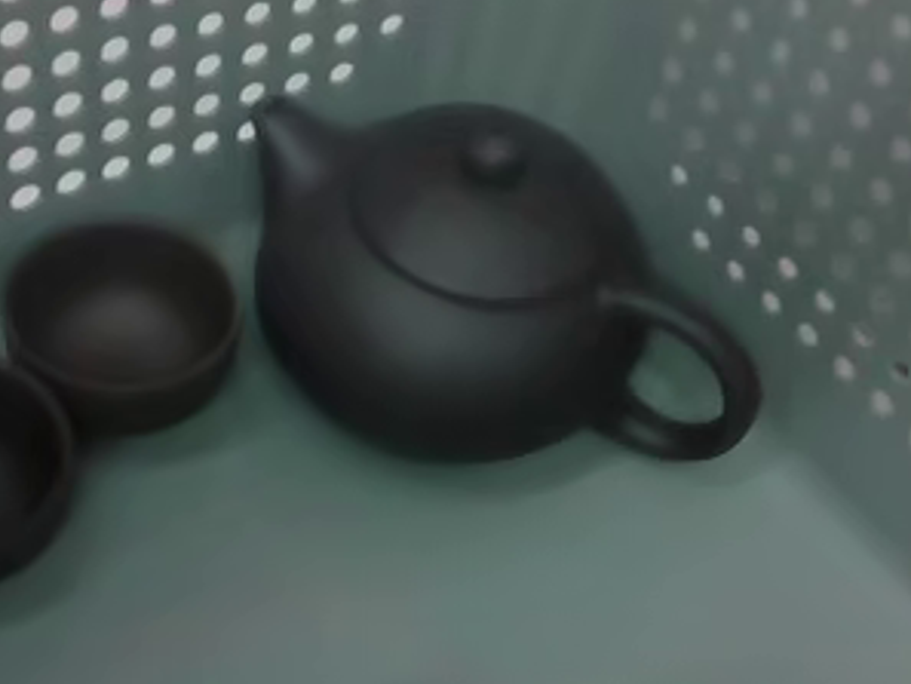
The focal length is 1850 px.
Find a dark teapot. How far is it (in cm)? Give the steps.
Position in the image: (458, 299)
Opposite edges: (507, 111), (507, 455)
Size in the image = 455 − 111 = 344 px
Real size ≈ 7.1 cm
Distance from the camera = focal length × real size ÷ size in the image = 1850 × 7.1 ÷ 344 = 38.2 cm
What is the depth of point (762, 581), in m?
0.373
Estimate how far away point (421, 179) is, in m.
0.369
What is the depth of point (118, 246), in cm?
38.4
